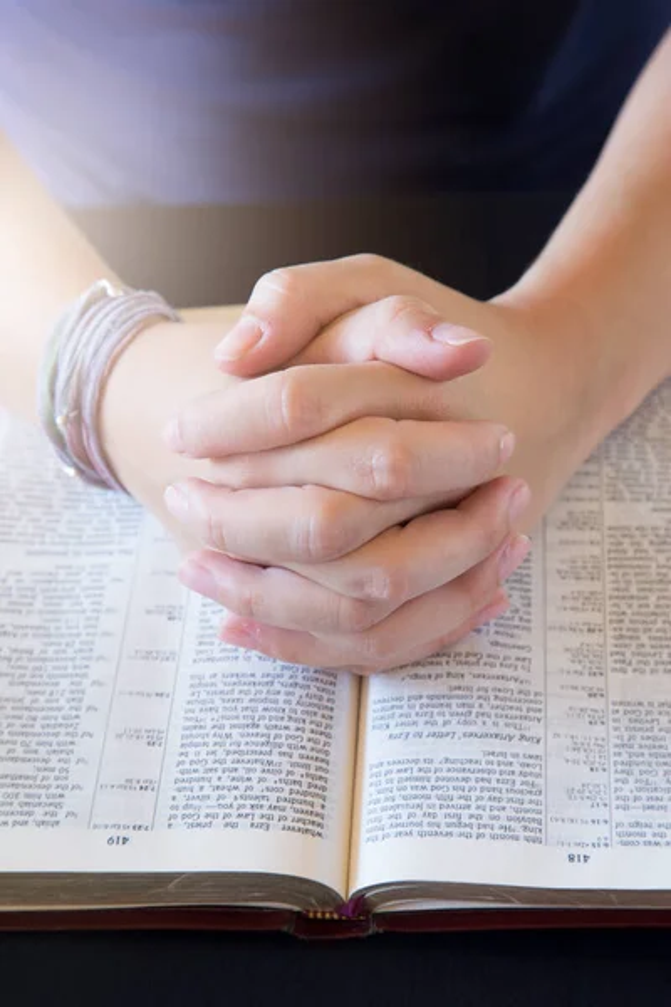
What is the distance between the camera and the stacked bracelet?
44.3 centimeters
